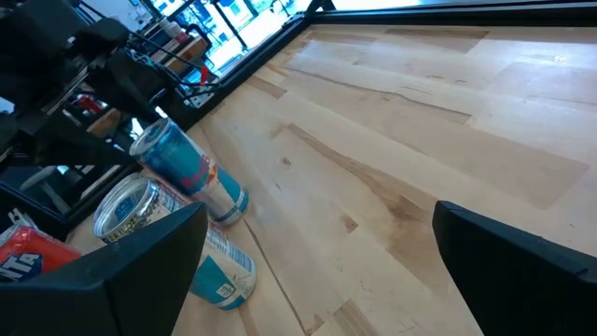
Prompt: What's the distance from my viewpoint to pixel (509,263)?
Options: 73 millimeters | 116 millimeters
Response: 73 millimeters

Prompt: Does pixel (164,153) lie farther from the camera than pixel (513,147)?
Options: Yes | No
Response: Yes

Prompt: Please report the distance between the lens and pixel (35,88).
Options: 252 millimeters | 400 millimeters | 159 millimeters
Response: 252 millimeters

Prompt: Okay, how far behind pixel (403,161) does pixel (503,33) sit?
Options: 44 millimeters | 81 millimeters | 24 millimeters
Response: 44 millimeters

Prompt: Check: pixel (562,210) nearer than 80 millimeters to camera?
Options: Yes | No
Response: No

Prompt: Distance from pixel (35,88) to pixel (164,153)?
Options: 114 millimeters | 76 millimeters
Response: 114 millimeters

Prompt: Can you estimate how far pixel (403,161) is from pixel (513,147)?
Options: 87 millimeters | 51 millimeters | 30 millimeters
Response: 87 millimeters

